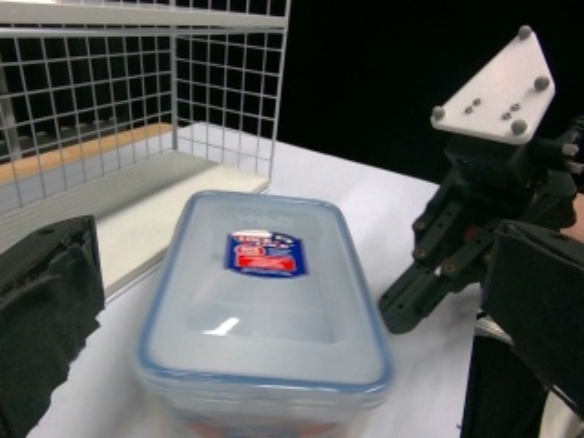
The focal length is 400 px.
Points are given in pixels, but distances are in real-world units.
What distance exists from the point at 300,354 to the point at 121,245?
0.699 feet

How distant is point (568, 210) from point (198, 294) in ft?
0.702

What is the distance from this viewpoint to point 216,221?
292 mm

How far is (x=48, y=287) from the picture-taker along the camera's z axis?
0.220 feet

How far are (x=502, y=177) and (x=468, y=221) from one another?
0.040 m

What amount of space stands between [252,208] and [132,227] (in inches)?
5.12

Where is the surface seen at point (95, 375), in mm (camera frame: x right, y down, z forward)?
(-121, 96, 233)

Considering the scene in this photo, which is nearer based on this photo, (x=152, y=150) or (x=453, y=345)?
(x=453, y=345)

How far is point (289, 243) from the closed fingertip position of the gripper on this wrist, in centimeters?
17.0

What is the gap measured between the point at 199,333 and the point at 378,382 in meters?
0.089

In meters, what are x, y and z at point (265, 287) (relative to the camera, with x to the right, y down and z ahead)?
(-0.016, 0.041, 0.238)

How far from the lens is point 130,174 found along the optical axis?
18.15 inches

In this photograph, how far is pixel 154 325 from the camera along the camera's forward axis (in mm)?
196

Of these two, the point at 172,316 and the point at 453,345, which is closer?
the point at 172,316

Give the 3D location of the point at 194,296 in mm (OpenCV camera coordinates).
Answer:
(-56, 44, 220)

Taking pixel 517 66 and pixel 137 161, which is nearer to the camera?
pixel 517 66

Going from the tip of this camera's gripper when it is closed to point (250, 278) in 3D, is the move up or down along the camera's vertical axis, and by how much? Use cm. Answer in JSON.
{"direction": "down", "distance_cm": 3.4}

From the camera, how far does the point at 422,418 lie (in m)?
0.244

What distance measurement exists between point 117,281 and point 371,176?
402mm

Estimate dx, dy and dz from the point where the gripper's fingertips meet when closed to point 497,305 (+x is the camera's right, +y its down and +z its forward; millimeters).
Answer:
(44, 16, -24)

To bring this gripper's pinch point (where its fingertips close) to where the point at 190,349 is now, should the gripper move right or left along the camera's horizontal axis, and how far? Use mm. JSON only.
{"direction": "left", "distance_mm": 48}

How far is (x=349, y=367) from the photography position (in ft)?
0.629

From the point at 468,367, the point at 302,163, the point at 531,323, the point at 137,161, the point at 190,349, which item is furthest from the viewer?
the point at 302,163

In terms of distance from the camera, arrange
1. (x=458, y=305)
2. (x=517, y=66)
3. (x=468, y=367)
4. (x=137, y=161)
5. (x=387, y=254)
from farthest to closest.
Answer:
(x=137, y=161) > (x=387, y=254) > (x=458, y=305) > (x=468, y=367) > (x=517, y=66)

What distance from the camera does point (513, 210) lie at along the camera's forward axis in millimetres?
239

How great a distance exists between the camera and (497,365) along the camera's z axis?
29.7cm

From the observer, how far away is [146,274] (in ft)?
1.059
